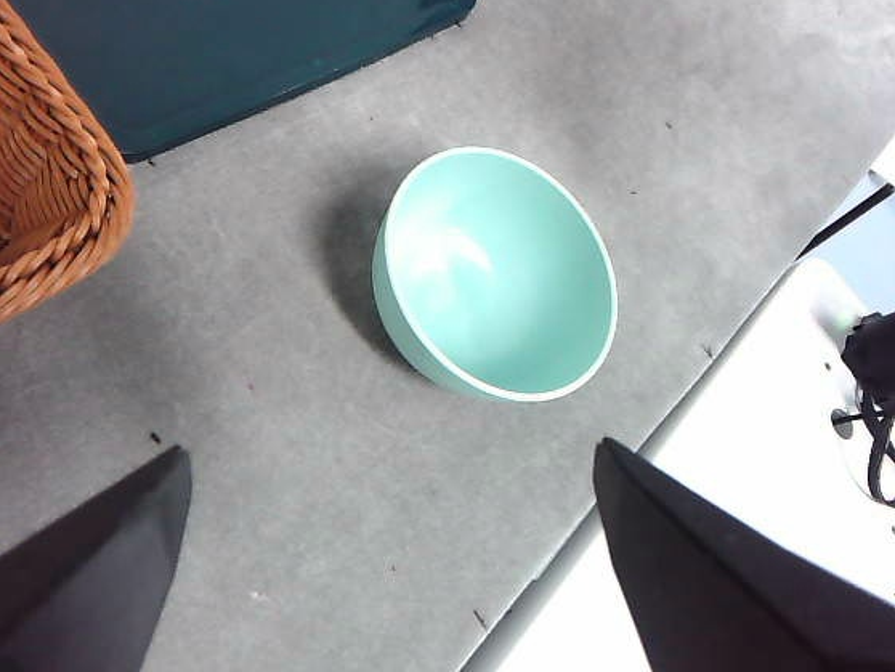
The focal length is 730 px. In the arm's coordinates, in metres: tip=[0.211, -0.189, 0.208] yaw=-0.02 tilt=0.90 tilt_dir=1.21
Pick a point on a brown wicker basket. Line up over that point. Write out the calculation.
Brown wicker basket: at (15, 186)
Where the gripper would land: (211, 573)
Offset right in the picture ≈ -0.092 m
Offset up in the picture ≈ 0.127 m
Picture right, in the arm's axes = (cos(yaw), sin(yaw)) = (cos(-0.02), sin(-0.02)) = (1.000, -0.020)
Picture up, in the arm's axes = (-sin(yaw), cos(yaw)) = (0.020, 1.000)
Move = offset right × picture right + offset up × picture up = -0.092 × (1.000, -0.020) + 0.127 × (0.020, 1.000) = (-0.089, 0.129) m
Target = tip + move = (0.211, -0.189) + (-0.089, 0.129) = (0.122, -0.060) m
Length of the move = √((-0.089)² + 0.129²) = 0.157 m
Lined up before moving (within 0.02 m)? 0.157 ≥ 0.02, so no
